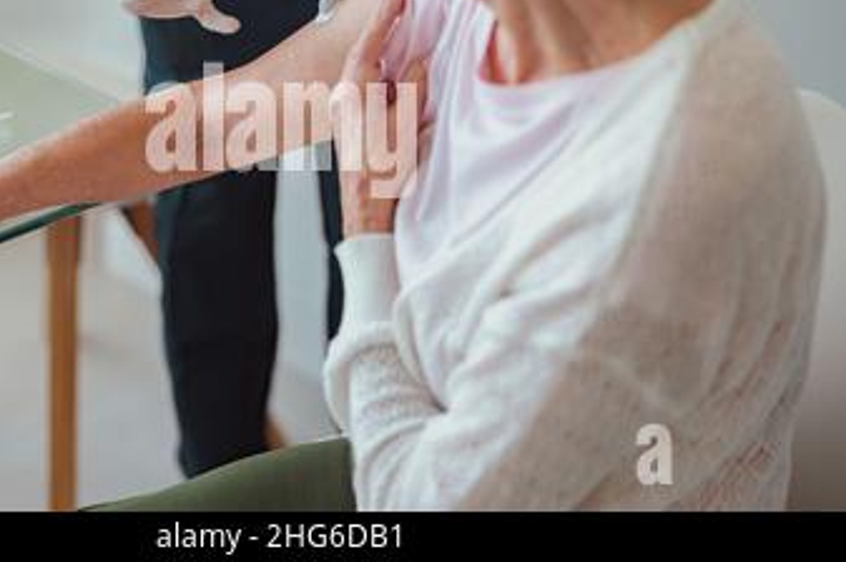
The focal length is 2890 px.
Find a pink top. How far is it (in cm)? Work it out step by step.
Position in the image: (473, 124)
Opposite edges: (407, 284), (483, 3)
Span in pixels = √((483 - 407)² + (284 - 3)²) = 291 px
True span ≈ 24.9 cm
Depth = focal length × true span / span in pixels = 2890 × 24.9 / 291 = 247.3 cm
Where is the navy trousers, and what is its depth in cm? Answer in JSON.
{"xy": [229, 237], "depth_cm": 341.1}
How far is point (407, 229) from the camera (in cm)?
251.1
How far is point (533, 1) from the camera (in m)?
2.38
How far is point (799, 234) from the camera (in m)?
2.32
